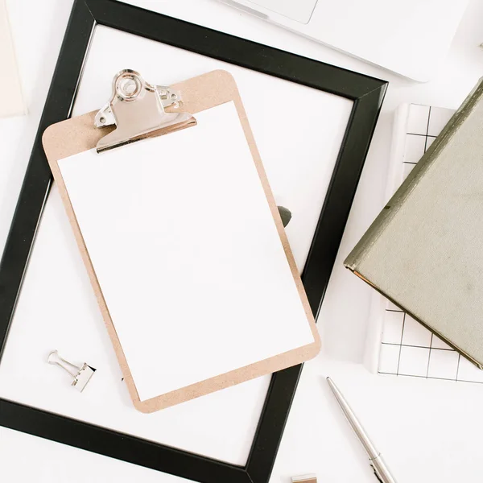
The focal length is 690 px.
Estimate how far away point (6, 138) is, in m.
0.565
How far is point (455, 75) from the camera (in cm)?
56.7
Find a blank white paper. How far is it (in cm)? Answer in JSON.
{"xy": [187, 254], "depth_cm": 54.7}
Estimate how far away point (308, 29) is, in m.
0.544
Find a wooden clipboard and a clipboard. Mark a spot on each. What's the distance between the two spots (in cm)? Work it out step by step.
Wooden clipboard: pixel (88, 140), depth ≈ 53.5 cm
Clipboard: pixel (161, 123), depth ≈ 52.8 cm
Offset in the image plane ≈ 5.8 cm
Depth offset = 53.5 − 52.8 = 0.7 cm
Total distance = √(offset in the image plane² + depth offset²) = √(5.8² + 0.7²) = 5.8 cm
